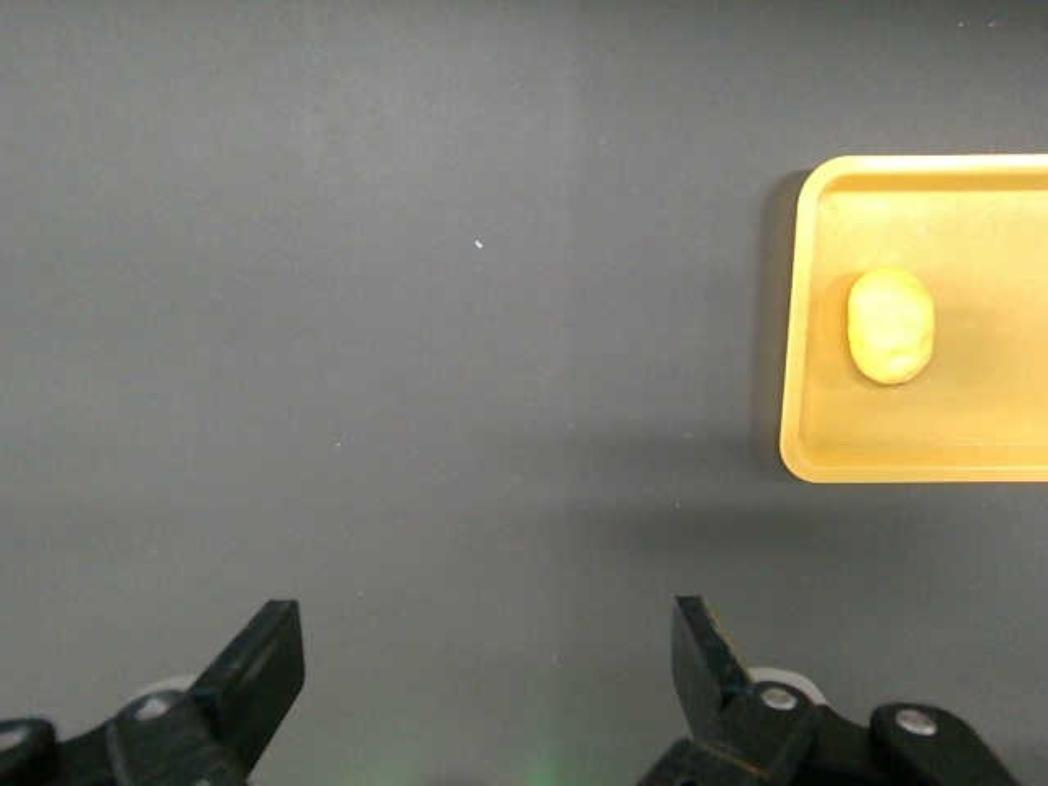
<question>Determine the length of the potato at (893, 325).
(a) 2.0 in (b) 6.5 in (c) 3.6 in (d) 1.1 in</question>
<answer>c</answer>
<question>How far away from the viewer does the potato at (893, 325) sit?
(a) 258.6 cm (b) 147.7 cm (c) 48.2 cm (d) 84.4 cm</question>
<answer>c</answer>
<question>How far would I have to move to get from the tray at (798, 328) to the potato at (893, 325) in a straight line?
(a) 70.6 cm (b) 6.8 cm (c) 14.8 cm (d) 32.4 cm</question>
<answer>b</answer>
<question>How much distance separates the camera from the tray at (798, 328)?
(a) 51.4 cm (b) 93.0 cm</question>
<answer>a</answer>
